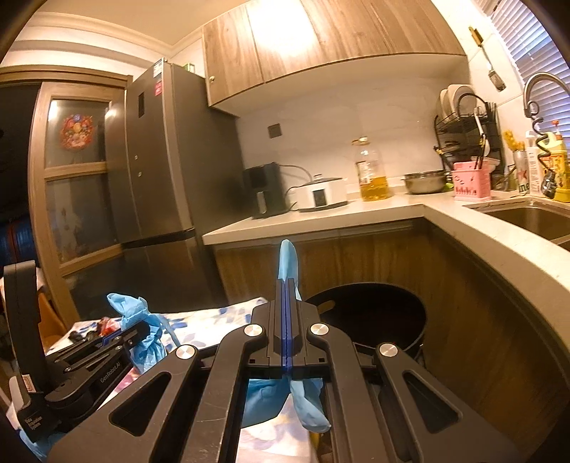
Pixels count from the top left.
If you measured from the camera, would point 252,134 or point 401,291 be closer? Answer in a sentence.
Point 401,291 is closest.

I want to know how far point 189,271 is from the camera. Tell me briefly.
Depth: 976 millimeters.

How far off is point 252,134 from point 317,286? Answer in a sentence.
That's roughly 1114 millimeters.

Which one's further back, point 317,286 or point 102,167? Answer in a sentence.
Point 102,167 is more distant.

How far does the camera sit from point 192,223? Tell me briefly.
Around 981 millimeters.

